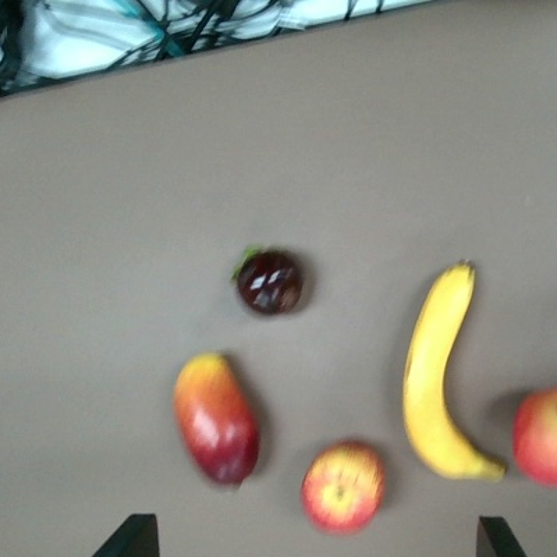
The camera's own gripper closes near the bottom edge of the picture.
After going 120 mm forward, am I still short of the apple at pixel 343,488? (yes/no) yes
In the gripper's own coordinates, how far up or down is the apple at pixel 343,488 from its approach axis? down by 84 mm
